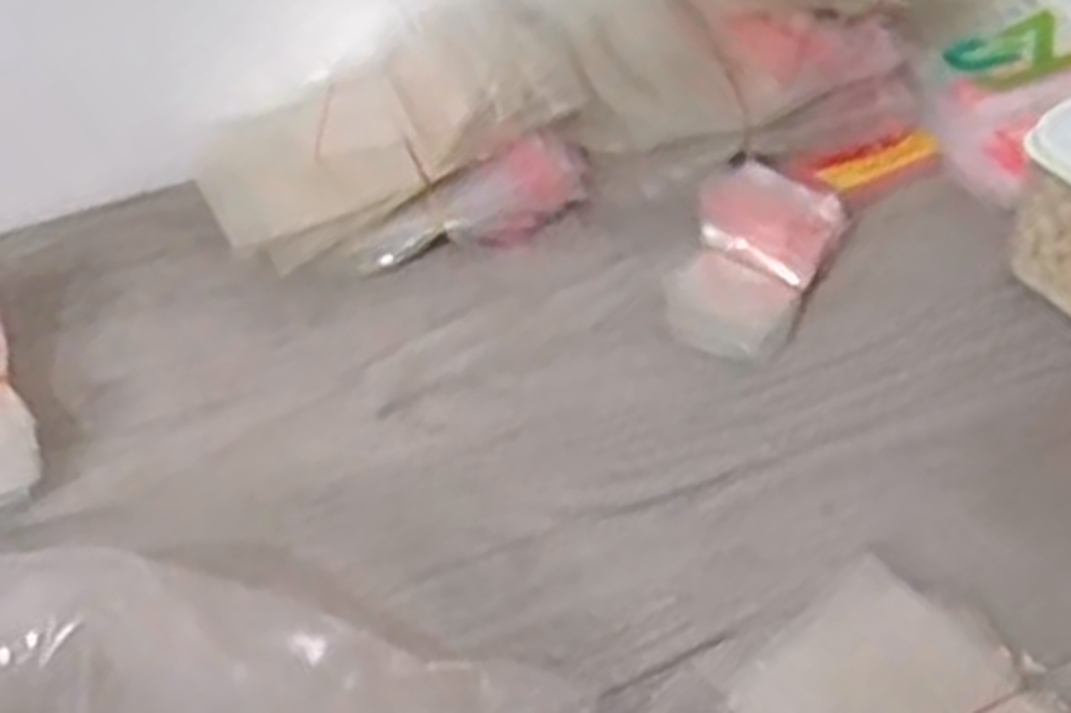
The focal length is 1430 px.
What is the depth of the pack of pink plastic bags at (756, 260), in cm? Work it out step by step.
Edges: (781, 173), (705, 353)
Actual size ≈ 9.7 cm
Size in pixels = √((781 - 705)² + (353 - 173)²) = 195 px
Depth = focal length · actual size / size in pixels = 1430 · 9.7 / 195 = 71.1 cm
